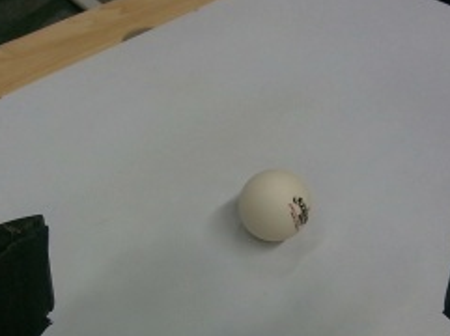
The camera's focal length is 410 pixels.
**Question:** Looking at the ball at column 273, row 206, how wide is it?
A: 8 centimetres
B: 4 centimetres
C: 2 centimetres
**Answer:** B

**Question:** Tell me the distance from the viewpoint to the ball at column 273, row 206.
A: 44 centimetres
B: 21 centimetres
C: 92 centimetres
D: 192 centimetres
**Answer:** B

